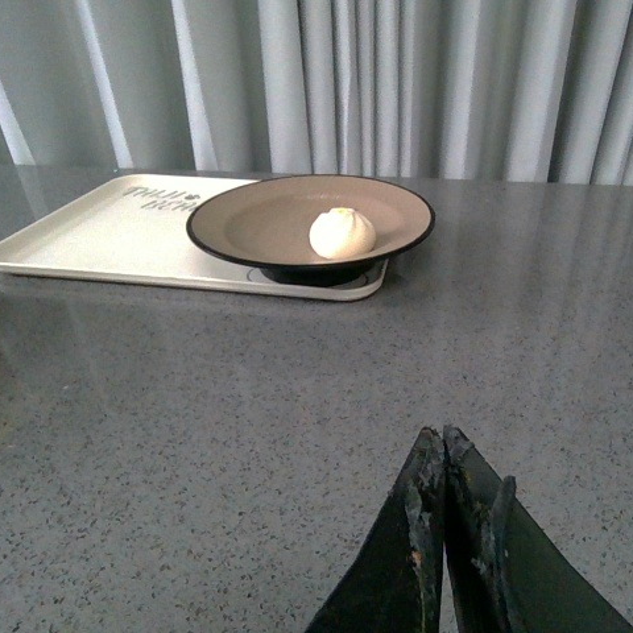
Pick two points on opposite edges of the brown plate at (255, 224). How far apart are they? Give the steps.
True span ≈ 21.5 cm
Edges: (187, 226), (433, 226)
Span in pixels = 433 - 187 = 246 px
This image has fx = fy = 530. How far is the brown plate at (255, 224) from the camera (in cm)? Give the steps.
Depth = focal length * true span / span in pixels = 530 * 21.5 / 246 = 46.3 cm
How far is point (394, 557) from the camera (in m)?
0.066
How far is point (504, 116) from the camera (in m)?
0.733
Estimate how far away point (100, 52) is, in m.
0.660
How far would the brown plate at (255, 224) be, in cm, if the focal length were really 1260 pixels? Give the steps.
Depth = focal length * true span / span in pixels = 1260 * 21.5 / 246 = 110.1 cm
